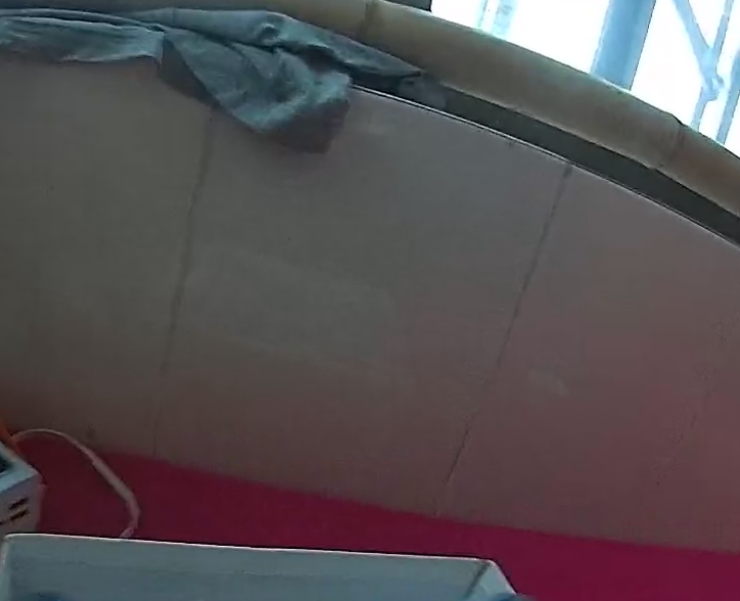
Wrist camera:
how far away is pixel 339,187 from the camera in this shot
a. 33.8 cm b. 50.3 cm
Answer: a.
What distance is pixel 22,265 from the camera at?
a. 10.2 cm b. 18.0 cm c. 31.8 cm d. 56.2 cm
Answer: c.
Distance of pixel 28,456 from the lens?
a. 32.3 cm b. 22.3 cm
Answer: a.
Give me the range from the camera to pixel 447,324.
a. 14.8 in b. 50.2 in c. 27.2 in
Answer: a.
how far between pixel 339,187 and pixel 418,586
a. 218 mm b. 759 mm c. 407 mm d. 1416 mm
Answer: a.
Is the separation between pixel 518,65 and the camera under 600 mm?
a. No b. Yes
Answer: b.
